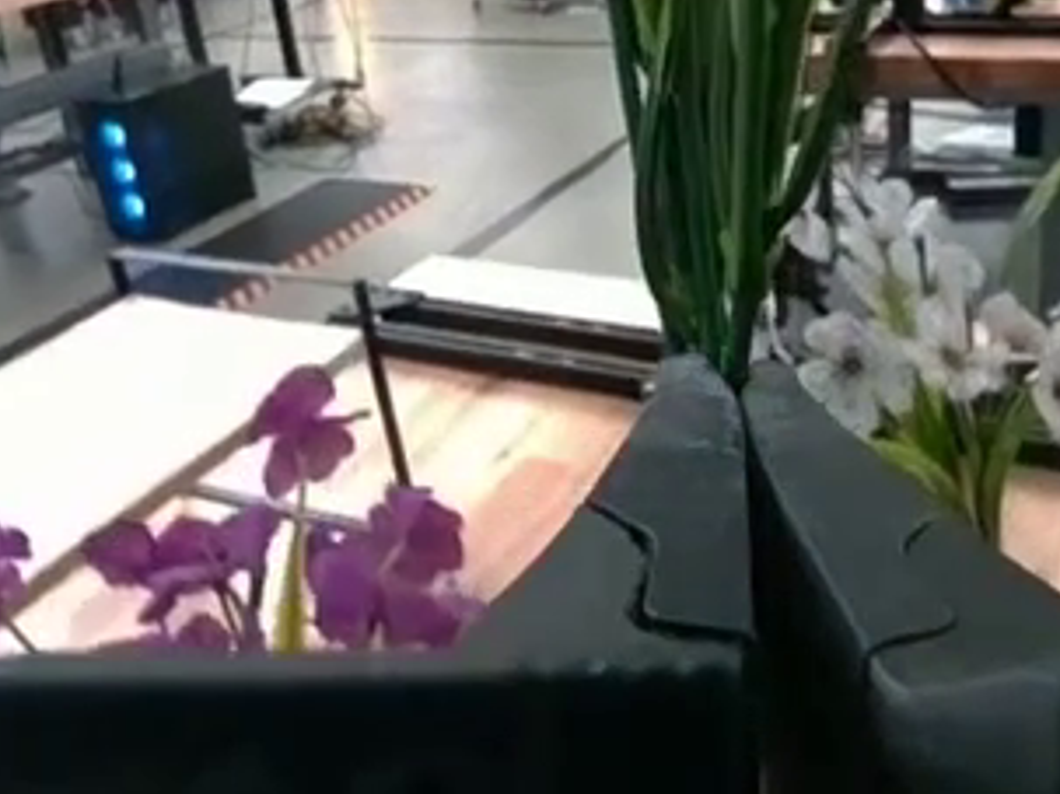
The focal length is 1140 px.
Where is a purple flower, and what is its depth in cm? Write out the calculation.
Pixel: (306, 431)
Edges: (262, 398), (334, 470)
Apparent span = sqrt((334 - 262)^2 + (470 - 398)^2) = 102 px
Physical span: about 2.8 cm
Depth = focal length * physical span / apparent span = 1140 * 2.8 / 102 = 31.3 cm
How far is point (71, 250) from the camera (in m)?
3.63
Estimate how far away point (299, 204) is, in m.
3.82
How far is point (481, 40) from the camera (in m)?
5.64
